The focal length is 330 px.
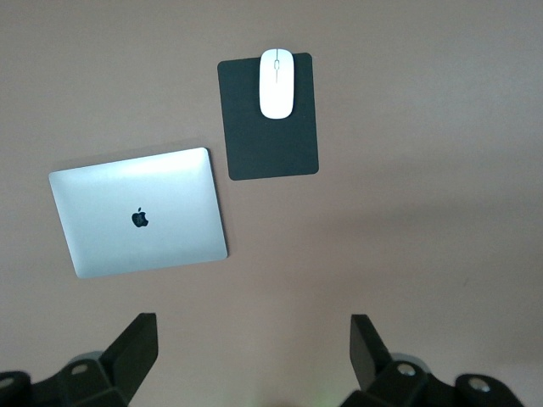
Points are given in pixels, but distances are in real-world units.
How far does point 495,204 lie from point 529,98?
191 mm

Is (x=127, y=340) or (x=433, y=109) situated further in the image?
(x=433, y=109)

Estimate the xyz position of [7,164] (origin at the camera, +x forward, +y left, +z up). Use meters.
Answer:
(0.611, 0.501, 0.081)

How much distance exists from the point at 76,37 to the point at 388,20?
538 mm

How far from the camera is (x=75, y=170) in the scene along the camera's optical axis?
0.605m

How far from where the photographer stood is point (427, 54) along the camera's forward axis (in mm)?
559

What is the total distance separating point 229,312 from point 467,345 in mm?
484

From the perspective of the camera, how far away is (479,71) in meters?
0.562

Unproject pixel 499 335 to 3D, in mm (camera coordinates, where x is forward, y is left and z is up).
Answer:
(650, -449, -256)

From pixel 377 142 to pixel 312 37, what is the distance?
21.3 cm

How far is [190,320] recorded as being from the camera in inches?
26.01

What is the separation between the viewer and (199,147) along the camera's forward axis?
597 millimetres

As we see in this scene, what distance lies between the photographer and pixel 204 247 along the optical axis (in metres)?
0.626

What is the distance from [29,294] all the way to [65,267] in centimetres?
10.1

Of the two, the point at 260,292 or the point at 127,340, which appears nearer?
the point at 127,340

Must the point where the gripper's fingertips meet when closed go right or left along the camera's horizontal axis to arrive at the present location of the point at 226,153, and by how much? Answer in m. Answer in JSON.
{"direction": "left", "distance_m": 0.075}

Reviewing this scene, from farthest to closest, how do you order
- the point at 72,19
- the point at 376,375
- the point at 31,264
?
the point at 31,264 > the point at 72,19 > the point at 376,375

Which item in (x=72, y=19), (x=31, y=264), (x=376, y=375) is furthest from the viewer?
(x=31, y=264)

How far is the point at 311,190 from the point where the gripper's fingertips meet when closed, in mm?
459

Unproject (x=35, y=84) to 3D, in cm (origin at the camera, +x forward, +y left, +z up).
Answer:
(58.4, 42.8, 22.0)

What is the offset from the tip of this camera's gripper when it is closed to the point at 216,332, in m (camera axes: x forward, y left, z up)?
(0.500, 0.106, -0.193)

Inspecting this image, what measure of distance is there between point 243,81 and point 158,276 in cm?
40.4

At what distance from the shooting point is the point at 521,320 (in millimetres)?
643

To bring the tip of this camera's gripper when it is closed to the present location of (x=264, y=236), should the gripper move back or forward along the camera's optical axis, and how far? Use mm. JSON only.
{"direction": "forward", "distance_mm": 461}

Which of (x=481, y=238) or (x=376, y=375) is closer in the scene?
(x=376, y=375)

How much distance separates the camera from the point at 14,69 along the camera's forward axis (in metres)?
0.581

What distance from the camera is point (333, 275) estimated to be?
0.636 m
